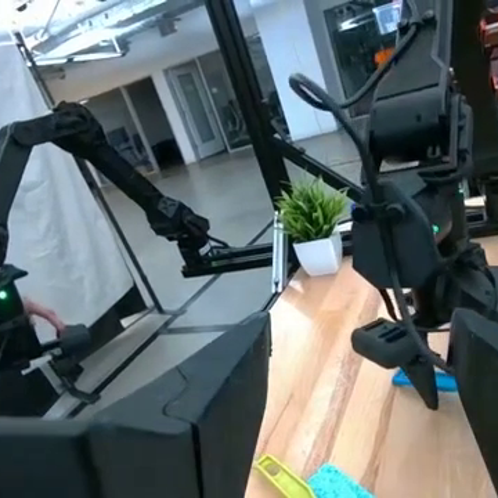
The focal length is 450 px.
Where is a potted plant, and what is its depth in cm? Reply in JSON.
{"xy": [313, 205], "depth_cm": 71.4}
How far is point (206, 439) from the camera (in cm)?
6.2
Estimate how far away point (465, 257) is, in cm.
37.3
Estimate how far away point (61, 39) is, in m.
4.658
